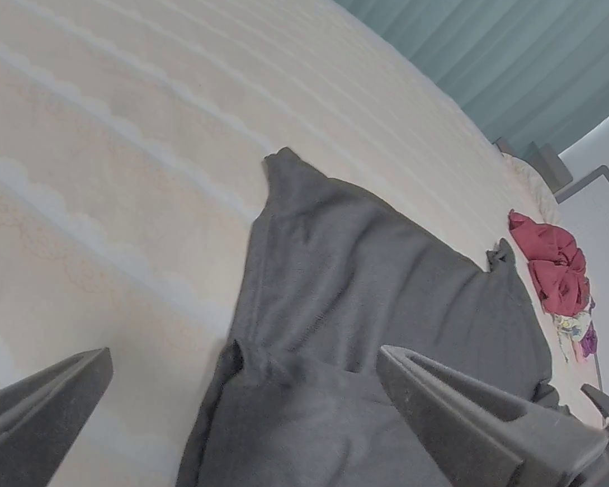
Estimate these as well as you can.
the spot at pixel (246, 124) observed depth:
24.4 cm.
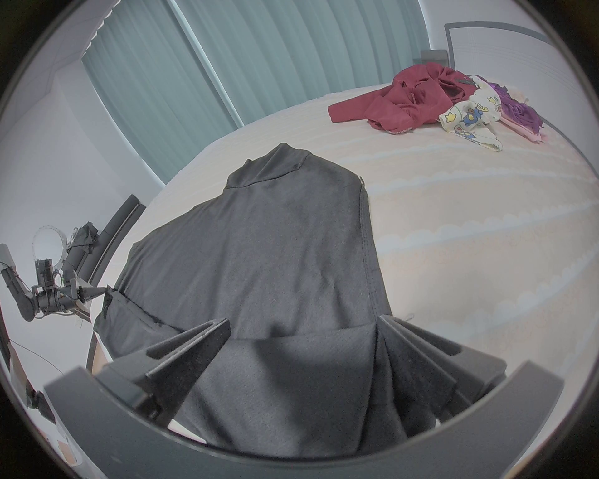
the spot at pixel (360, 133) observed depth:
27.9 cm.
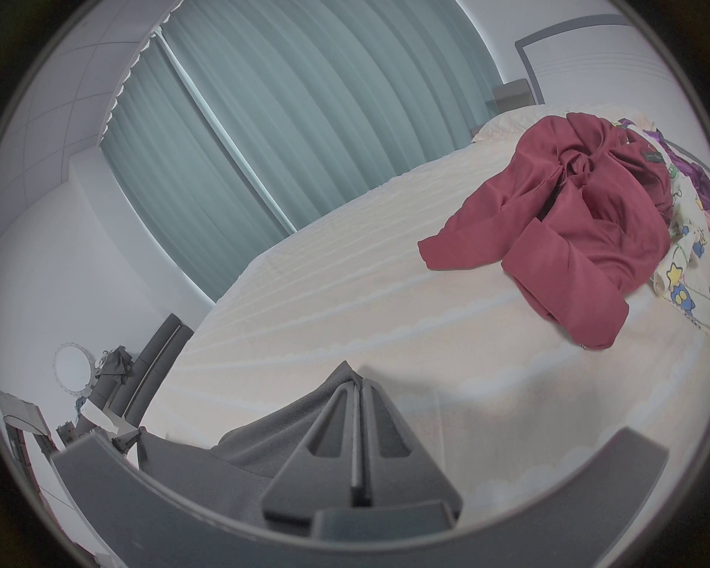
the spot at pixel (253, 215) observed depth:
139.1 cm.
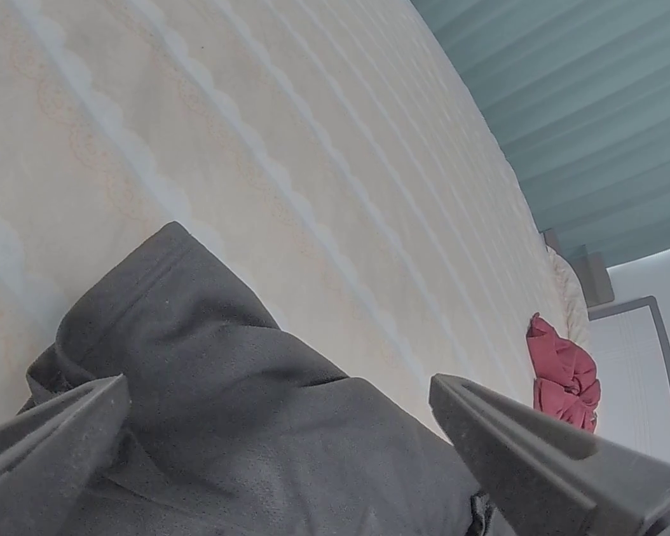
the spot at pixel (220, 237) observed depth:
16.9 cm.
